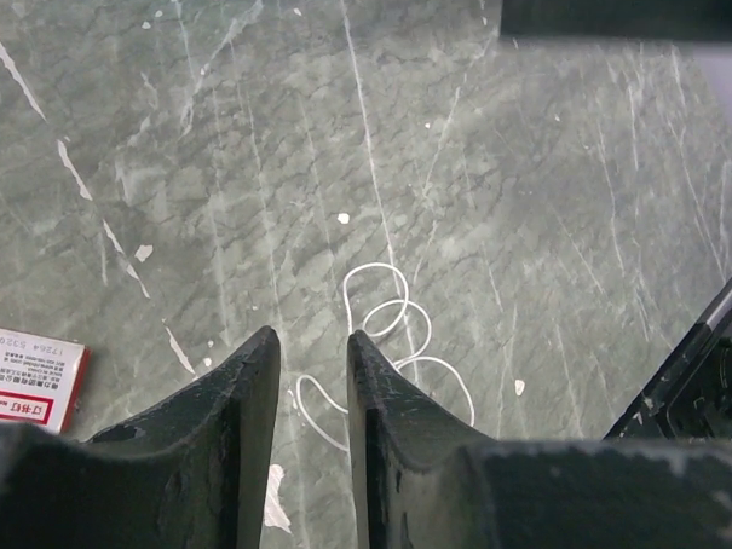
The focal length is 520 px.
Of the surface at (459, 276) and the surface at (171, 344), which is a longer way from the camera? Reply in plain English. Answer: The surface at (459, 276) is the farther one.
Checking: how far is the surface at (6, 318) from my camera right now, in centimetres? Reply in plain English. Answer: Close to 20.8 cm.
How far is the surface at (459, 276) to the surface at (480, 405), in centimetres? Reply in plain English. Answer: Estimated: 8.1 cm.
